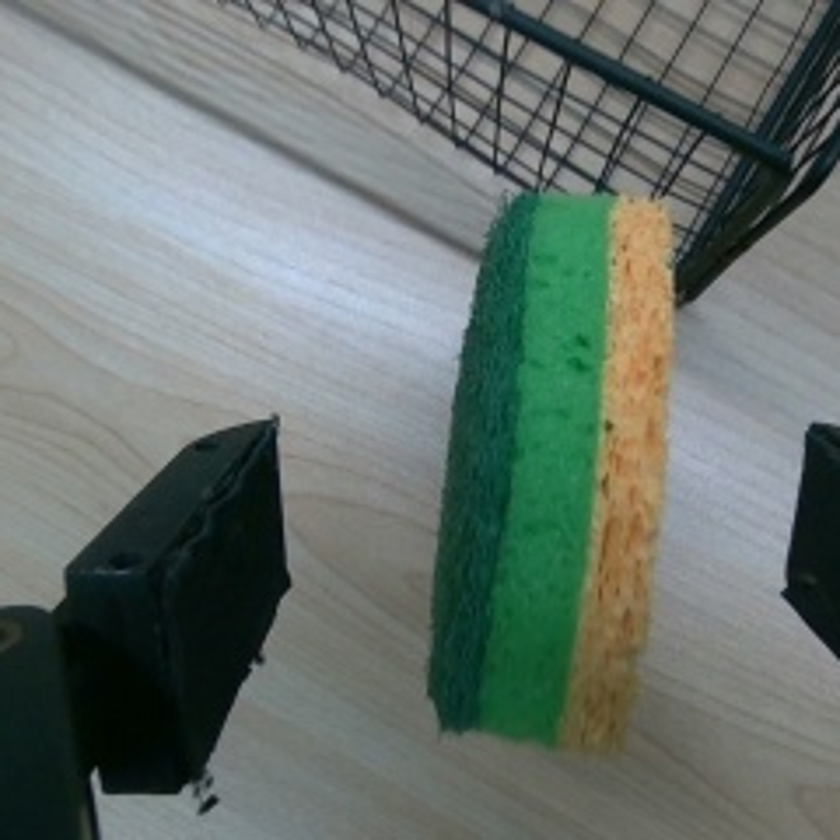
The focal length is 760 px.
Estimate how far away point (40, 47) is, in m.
0.213
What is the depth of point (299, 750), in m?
0.189
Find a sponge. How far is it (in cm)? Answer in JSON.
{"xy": [547, 470], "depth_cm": 9.7}
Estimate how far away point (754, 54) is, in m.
0.207
